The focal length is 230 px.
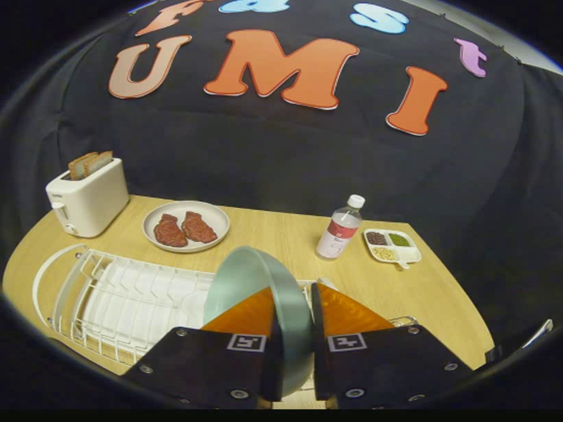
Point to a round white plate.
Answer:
[186, 226]

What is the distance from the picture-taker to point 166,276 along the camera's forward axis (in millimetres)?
351

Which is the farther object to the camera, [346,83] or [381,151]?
[381,151]

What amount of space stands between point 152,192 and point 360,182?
25.57 inches

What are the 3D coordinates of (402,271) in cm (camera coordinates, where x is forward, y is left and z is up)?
(48.3, -29.6, -17.4)

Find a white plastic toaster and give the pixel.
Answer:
(87, 199)

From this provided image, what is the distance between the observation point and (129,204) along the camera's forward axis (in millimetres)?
512

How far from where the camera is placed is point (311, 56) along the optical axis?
43.3 centimetres

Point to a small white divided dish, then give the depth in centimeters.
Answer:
(393, 246), 54.2 centimeters

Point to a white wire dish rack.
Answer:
(120, 299)

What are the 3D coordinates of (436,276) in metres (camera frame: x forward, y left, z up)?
(0.473, -0.409, -0.203)

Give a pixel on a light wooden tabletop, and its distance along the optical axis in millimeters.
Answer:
(271,233), 544 millimeters

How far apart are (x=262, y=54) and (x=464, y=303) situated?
0.895 m

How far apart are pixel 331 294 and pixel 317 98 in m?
0.545

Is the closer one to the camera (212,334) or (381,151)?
(212,334)

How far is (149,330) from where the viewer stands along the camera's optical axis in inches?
10.09

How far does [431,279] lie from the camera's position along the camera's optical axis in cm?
46.3

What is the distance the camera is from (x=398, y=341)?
62mm

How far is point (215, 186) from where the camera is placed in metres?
0.637

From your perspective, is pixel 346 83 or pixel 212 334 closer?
pixel 212 334

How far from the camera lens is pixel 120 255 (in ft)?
1.196

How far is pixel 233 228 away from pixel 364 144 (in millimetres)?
437
